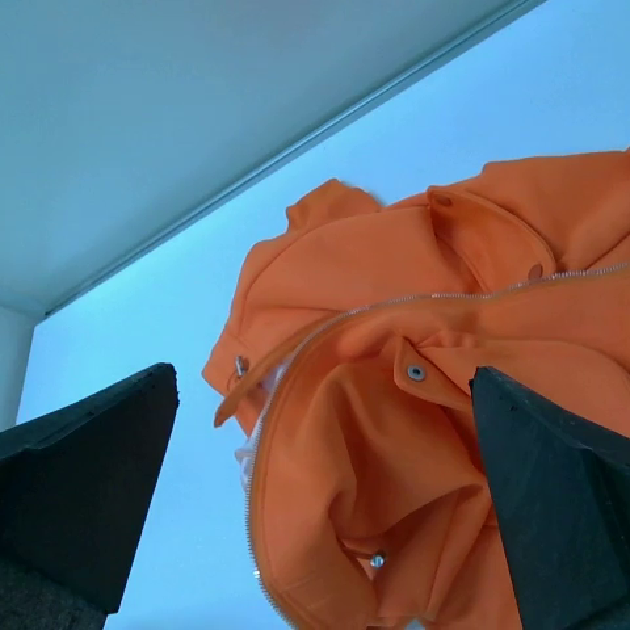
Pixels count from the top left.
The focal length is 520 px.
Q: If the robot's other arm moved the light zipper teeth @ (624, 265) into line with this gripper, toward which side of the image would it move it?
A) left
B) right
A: A
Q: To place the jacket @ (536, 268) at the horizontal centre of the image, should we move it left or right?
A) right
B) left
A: B
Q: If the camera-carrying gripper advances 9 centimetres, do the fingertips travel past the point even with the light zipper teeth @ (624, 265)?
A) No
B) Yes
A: A
